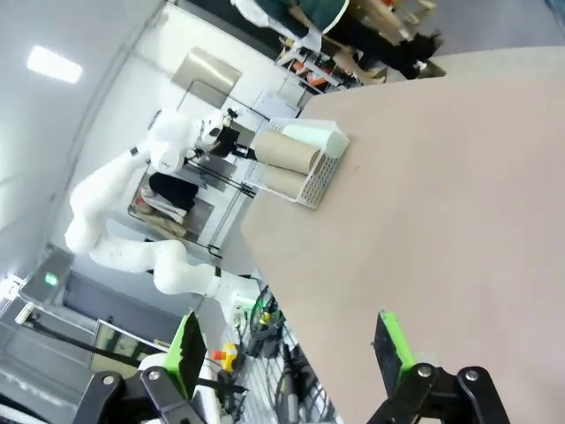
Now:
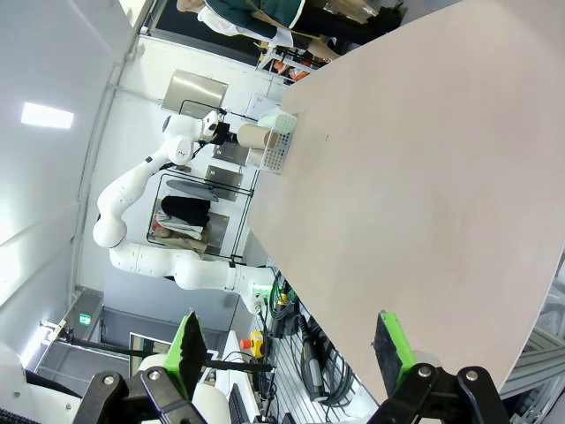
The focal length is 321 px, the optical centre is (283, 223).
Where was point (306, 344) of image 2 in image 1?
[287, 376]
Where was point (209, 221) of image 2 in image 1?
[194, 206]
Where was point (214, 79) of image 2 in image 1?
[230, 64]
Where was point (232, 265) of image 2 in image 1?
[217, 273]
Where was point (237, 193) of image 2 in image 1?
[226, 184]
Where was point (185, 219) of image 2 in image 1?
[170, 199]
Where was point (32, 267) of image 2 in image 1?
[7, 218]
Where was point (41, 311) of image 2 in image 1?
[8, 264]
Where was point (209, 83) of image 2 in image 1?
[224, 68]
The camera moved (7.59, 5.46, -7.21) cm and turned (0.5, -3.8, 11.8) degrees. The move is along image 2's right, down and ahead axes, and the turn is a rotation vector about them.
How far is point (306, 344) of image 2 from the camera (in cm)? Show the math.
Match in image 1: (287, 376)
Lens distortion: too large to triangulate
Depth by eye ≈ 80.0 cm
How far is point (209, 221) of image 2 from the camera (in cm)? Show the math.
Match in image 1: (194, 206)
Lens distortion: small
Corrected for the turn = (194, 206) rotated by (-0.5, 3.8, -11.8) degrees = (215, 225)
Disparity in x = 215 - 209 = 6 px, too small to triangulate
Depth by eye ≈ 449.5 cm
